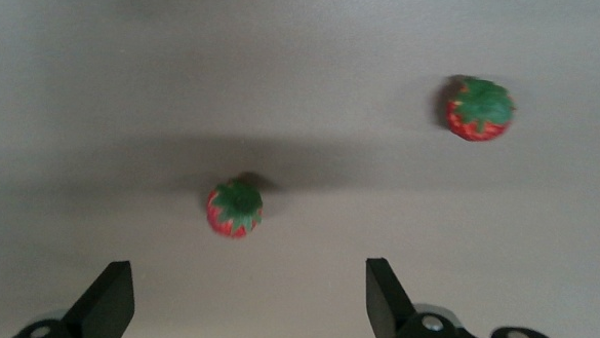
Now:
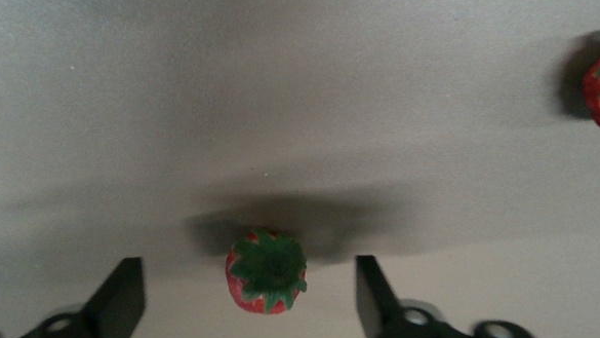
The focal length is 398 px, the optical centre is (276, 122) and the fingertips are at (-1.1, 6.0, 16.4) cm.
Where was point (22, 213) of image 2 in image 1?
[55, 157]
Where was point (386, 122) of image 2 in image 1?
[327, 116]
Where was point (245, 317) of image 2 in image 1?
[216, 241]
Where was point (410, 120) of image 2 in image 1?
[343, 117]
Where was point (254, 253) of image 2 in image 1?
[227, 194]
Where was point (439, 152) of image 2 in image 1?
[359, 140]
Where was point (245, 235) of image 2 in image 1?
[223, 182]
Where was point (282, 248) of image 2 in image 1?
[247, 193]
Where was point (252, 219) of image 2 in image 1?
[228, 173]
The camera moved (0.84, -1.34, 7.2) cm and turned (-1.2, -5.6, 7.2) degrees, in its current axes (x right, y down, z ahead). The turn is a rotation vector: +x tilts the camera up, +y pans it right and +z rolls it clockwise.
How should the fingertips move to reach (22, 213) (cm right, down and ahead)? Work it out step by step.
Match in image 1: (55, 157)
Lens distortion: small
Without the rotation = (55, 157) rotated by (1.2, 5.6, -7.2) degrees = (109, 171)
Parallax in x = 109 - 22 = 87 px
Pixels from centre = 109 - 276 = -167 px
Depth = (focal length * move right - pixels from centre * move ahead) / parallax = (398 * 0.84 - (-167) * 7.2) / 87 = (334.32 - (-1202.4)) / 87 = 1536.72 / 87 = 17.7 cm
Right of the camera ≈ -11.5 cm
Down from the camera ≈ 4.0 cm
Offset = (right, down, depth) - fingertips = (-11.5, 4.0, 17.7) - (-1.1, 6.0, 16.4) = (-10.4, -2.0, 1.3) cm
Between the fingers? no
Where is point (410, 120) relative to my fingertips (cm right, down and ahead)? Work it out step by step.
Match in image 1: (343, 117)
Lens distortion: small
Without the rotation = (343, 117) rotated by (1.2, 5.6, -7.2) degrees = (382, 97)
Parallax in x = 382 - 410 = -28 px
Pixels from centre = 382 - 276 = 106 px
Depth = (focal length * move right - pixels from centre * move ahead) / parallax = (398 * 0.84 - 106 * 7.2) / (-28) = (334.32 - 763.2) / (-28) = -428.88 / (-28) = 15.3 cm
Right of the camera = (x - centre x) * depth / focal length = (410 - 276) * 15.3 / 398 = 5.2 cm
Down from the camera = (y - centre y) * depth / focal length = (120 - 122) * 15.3 / 398 = -0.1 cm
Offset = (right, down, depth) - fingertips = (5.2, -0.1, 15.3) - (-1.1, 6.0, 16.4) = (6.3, -6.1, -1.1) cm
Between the fingers? no
